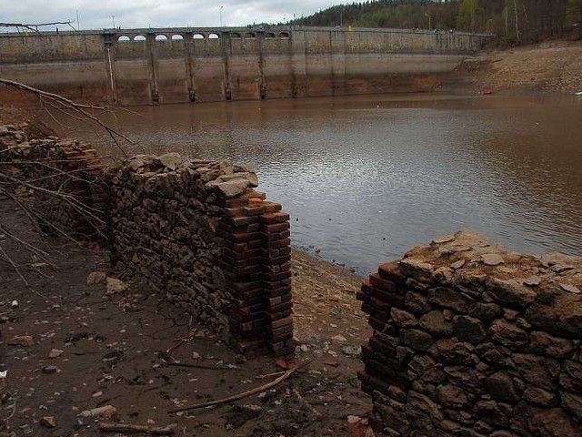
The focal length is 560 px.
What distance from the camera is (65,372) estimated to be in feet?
19.1

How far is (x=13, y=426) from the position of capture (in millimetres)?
4805

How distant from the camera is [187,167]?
270 inches

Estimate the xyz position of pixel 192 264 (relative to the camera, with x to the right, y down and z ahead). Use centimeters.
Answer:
(-123, 57, 699)

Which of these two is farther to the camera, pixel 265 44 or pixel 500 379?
pixel 265 44

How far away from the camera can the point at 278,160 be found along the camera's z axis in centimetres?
2208

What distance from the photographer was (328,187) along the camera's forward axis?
1725 cm

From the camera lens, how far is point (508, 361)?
11.8 ft

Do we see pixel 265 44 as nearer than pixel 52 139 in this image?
No

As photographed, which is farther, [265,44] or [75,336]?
[265,44]

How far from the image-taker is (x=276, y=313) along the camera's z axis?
6.20 metres

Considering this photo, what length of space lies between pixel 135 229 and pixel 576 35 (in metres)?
64.0

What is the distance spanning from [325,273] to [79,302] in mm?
4443

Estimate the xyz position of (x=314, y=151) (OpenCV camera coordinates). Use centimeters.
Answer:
(99, -285, 2386)

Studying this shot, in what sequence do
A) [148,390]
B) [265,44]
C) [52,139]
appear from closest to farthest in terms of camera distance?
1. [148,390]
2. [52,139]
3. [265,44]

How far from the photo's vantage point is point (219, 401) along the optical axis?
5246mm

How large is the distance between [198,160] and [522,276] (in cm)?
472

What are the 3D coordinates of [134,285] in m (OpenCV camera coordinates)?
(-2.35, 1.00, 8.40)

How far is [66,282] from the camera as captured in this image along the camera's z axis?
8.49m

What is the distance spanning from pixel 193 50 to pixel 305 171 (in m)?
42.1

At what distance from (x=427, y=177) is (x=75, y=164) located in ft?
36.7

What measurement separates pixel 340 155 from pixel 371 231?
1014 centimetres

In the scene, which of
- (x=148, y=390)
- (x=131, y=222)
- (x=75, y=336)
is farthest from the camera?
(x=131, y=222)
